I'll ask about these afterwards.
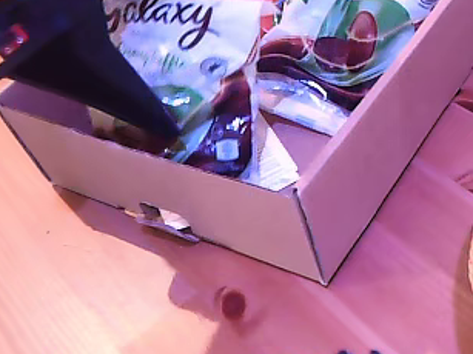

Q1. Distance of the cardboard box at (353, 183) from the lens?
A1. approx. 325 mm

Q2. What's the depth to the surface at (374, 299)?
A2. approx. 323 mm

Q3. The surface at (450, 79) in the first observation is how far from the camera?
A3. approx. 391 mm

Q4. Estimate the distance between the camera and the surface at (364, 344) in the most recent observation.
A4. approx. 308 mm

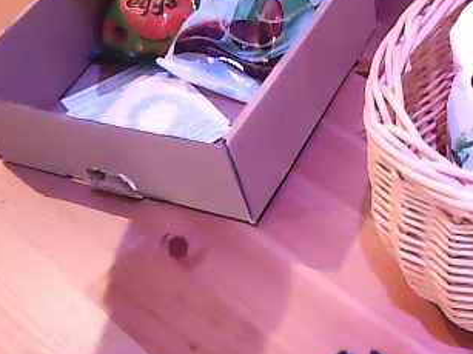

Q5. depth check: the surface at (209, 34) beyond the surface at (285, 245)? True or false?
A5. true

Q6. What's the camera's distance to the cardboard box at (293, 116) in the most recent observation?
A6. approx. 425 mm

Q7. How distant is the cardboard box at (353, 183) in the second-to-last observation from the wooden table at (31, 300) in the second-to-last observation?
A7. approx. 182 mm

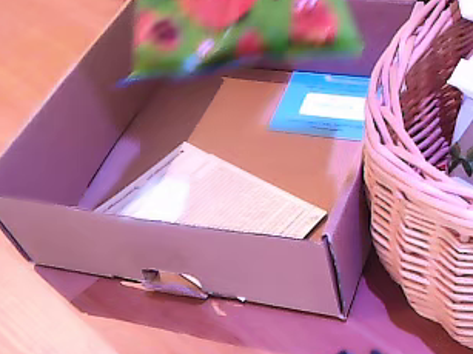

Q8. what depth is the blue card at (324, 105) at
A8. approx. 482 mm

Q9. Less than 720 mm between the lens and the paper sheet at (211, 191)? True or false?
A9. true

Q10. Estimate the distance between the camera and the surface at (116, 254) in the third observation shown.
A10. approx. 391 mm

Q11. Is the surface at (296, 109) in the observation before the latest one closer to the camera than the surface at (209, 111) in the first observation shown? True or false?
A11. false

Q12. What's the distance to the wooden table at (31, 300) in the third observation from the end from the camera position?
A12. approx. 384 mm

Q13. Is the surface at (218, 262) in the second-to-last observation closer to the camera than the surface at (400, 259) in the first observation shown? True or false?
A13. false

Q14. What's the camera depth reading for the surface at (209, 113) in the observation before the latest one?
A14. approx. 486 mm

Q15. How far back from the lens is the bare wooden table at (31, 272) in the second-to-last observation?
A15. approx. 435 mm

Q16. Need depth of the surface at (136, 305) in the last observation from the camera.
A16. approx. 401 mm

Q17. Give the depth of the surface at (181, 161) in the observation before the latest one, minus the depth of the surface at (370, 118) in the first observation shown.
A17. 76 mm

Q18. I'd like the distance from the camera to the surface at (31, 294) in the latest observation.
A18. approx. 424 mm

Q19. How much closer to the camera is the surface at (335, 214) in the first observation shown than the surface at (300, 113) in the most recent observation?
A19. 164 mm

